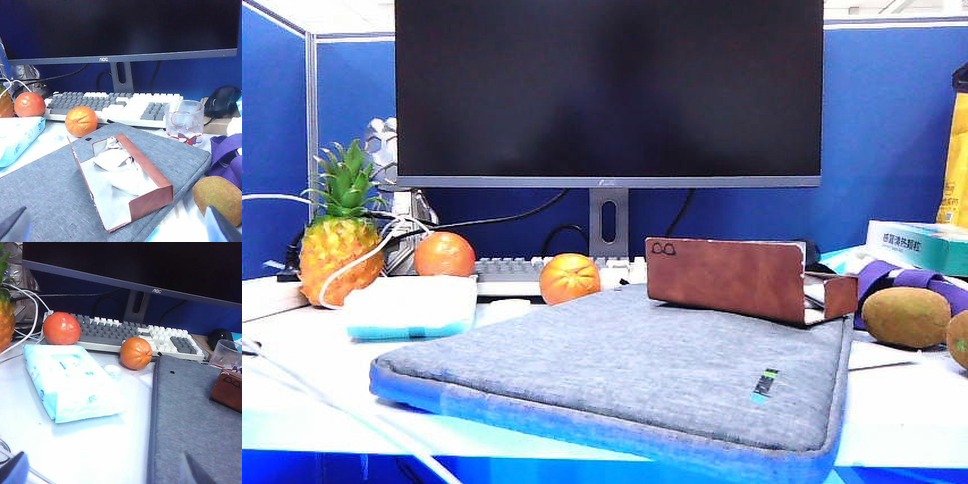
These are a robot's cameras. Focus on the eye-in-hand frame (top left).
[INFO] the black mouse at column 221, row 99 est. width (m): 0.066
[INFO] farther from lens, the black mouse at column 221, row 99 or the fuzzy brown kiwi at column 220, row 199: black mouse
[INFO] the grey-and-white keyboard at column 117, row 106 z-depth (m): 0.629
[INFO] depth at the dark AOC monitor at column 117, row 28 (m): 0.529
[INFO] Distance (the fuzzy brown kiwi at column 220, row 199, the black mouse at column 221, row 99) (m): 0.286
